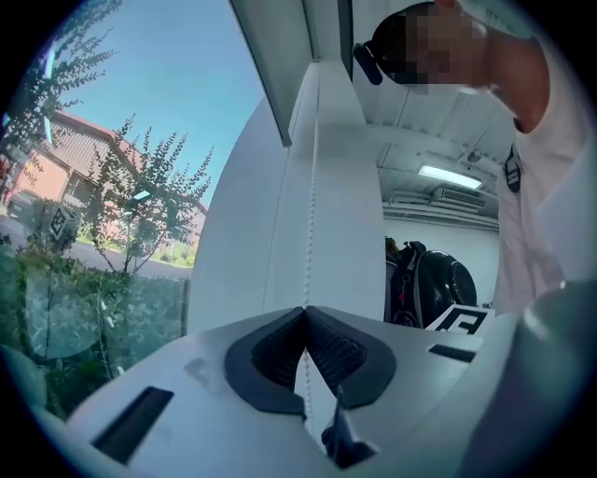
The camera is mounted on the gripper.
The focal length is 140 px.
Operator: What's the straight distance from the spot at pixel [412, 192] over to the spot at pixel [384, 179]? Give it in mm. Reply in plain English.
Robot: Looks like 680 millimeters.
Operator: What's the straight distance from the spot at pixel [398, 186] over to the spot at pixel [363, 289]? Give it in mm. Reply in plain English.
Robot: Looks like 2784 millimeters.
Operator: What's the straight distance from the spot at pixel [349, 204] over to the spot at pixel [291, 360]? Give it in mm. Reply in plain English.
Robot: Looks like 239 millimeters.
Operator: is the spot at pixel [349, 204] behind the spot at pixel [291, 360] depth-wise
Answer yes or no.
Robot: Yes
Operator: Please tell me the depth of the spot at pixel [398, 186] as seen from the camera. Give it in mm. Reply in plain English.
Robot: Somewhere near 2163 millimeters.
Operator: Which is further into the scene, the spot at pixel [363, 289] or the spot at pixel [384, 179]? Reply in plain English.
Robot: Probably the spot at pixel [384, 179].
